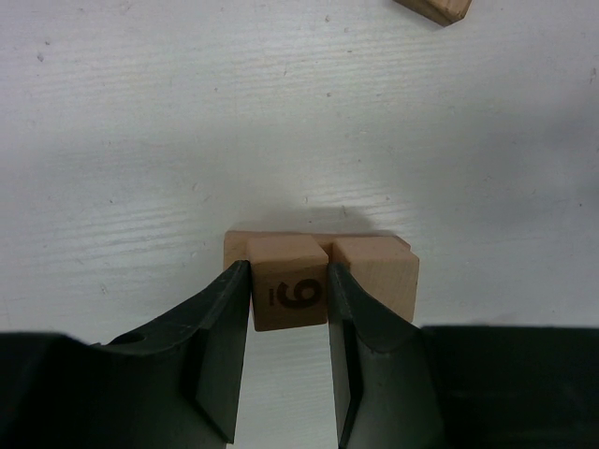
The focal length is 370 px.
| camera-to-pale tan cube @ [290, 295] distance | 13.9 cm |
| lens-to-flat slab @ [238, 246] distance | 16.6 cm |
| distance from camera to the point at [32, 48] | 14.2 cm |
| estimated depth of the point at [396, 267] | 14.8 cm |
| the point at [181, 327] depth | 8.1 cm |
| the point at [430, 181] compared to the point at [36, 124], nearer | The point at [36, 124] |
